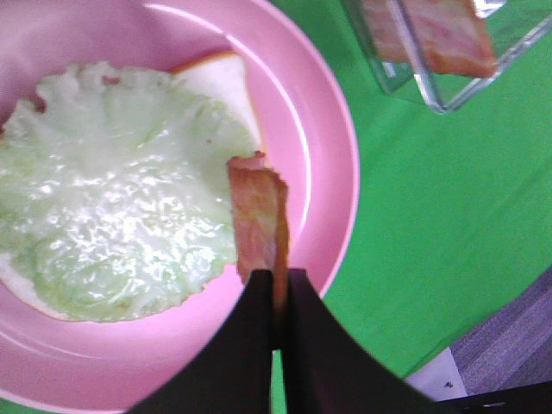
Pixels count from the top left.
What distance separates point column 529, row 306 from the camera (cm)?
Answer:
Around 182.9 centimeters.
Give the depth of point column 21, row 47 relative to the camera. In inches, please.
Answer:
Around 6.6 inches.
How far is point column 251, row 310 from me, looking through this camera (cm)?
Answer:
Around 9.2 centimeters.
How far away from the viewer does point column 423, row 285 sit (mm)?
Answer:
Around 321 millimeters.
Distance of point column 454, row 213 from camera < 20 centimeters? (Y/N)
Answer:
N.
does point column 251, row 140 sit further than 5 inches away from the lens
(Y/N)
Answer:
Y.
